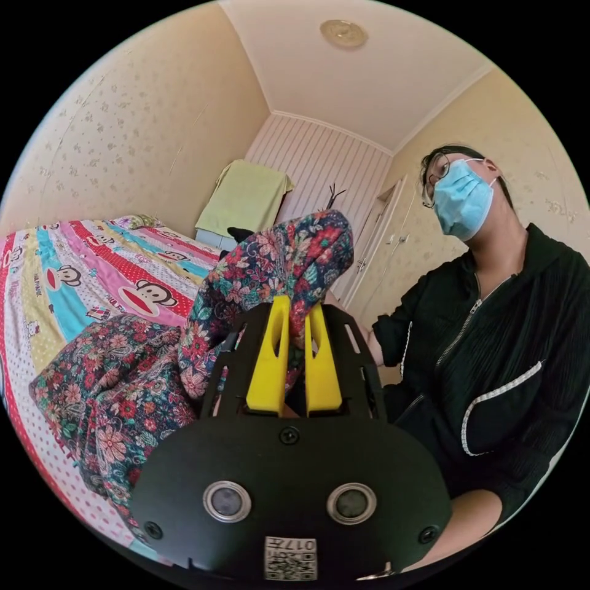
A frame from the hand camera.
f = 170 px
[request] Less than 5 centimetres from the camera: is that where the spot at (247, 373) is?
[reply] no
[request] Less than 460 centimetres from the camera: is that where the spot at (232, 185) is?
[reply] yes
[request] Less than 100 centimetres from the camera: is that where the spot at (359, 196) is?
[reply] no
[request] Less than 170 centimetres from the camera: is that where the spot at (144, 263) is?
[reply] yes
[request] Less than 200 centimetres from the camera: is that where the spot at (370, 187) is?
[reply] no
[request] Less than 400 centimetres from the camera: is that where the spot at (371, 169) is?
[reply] yes
